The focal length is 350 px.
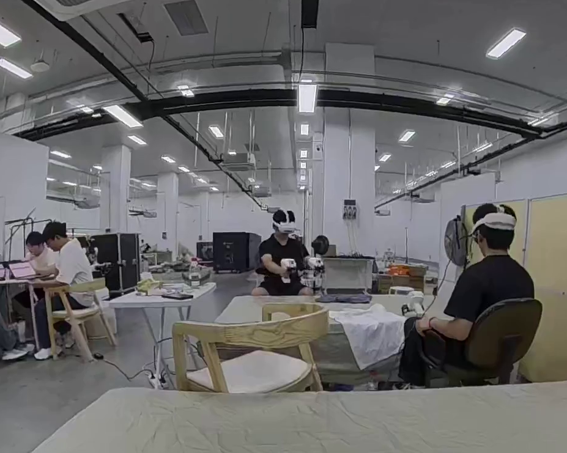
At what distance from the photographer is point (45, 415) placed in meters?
1.634

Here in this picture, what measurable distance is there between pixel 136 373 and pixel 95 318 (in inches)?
41.97

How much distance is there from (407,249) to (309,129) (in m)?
3.528

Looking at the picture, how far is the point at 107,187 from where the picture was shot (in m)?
8.007

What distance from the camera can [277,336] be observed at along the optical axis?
105.2cm

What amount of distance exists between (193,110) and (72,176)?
4.018m

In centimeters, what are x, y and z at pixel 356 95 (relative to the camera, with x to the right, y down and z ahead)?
(126.1, -245.0, 613.0)

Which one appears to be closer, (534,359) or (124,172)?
(534,359)

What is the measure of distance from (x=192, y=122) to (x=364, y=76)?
4232 mm

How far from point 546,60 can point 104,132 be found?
393.22 inches

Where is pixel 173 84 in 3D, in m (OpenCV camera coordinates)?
(-2.292, -3.051, 6.885)

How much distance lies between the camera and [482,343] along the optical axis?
1333mm

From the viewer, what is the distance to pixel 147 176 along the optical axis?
29.180ft

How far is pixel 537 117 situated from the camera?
684.6 centimetres

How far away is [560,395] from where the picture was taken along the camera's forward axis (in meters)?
0.818

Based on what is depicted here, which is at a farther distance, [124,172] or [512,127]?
[124,172]

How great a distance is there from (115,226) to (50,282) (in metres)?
5.596

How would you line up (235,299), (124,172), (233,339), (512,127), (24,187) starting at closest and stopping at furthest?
(233,339), (235,299), (24,187), (512,127), (124,172)

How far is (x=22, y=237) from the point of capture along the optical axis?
4265 millimetres

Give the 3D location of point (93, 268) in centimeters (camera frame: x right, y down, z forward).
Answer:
(-344.2, 58.3, 576.6)

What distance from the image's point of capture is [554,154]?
22.139 ft

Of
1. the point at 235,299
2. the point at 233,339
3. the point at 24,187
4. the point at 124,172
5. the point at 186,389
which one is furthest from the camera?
the point at 124,172
